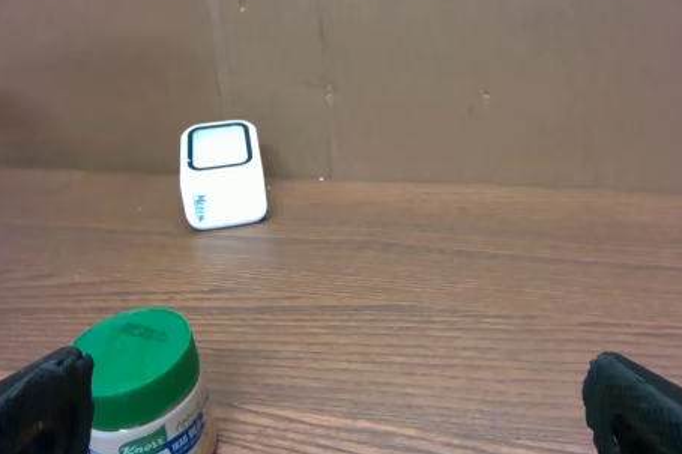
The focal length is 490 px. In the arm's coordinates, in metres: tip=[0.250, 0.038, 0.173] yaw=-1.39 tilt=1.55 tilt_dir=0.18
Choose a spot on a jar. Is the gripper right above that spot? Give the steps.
Jar: pixel (152, 429)
Going straight down, the gripper lands: below the picture
Gap right in the picture ~ -0.107 m
Gap up in the picture ~ 0.095 m
Picture right, in the arm's axes = (cos(yaw), sin(yaw)) = (cos(-1.39), sin(-1.39)) = (0.180, -0.984)
Picture up, in the arm's axes = (-sin(yaw), cos(yaw)) = (0.984, 0.180)
Move = gap right * picture right + gap up * picture up = -0.107 * (0.180, -0.984) + 0.095 * (0.984, 0.180) = (0.074, 0.122) m
Target = tip + move = (0.250, 0.038) + (0.074, 0.122) = (0.324, 0.160) m
Length of the move = sqrt(0.074**2 + 0.122**2) = 0.143 m
Lined up (within 0.02 m)? 0.143 >= 0.02, so no
